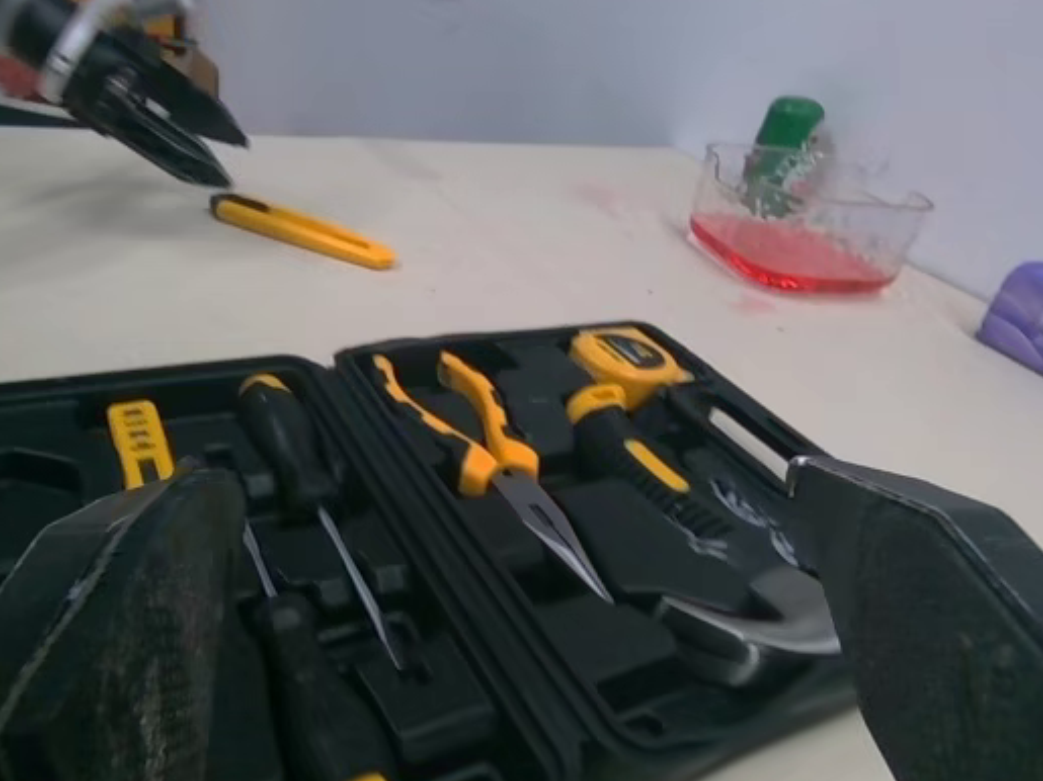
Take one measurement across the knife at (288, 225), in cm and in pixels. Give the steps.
Physical size ≈ 13.6 cm
Edge pixels: (210, 202), (396, 259)
Size in pixels = √((396 − 210)² + (259 − 202)²) = 195 px
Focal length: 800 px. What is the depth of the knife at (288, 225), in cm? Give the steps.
Distance = focal length × physical size ÷ size in pixels = 800 × 13.6 ÷ 195 = 55.8 cm
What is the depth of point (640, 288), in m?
0.573
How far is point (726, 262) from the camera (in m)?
0.633
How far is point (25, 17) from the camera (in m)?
0.452
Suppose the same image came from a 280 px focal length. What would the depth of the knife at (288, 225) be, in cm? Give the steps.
Distance = focal length × physical size ÷ size in pixels = 280 × 13.6 ÷ 195 = 19.5 cm
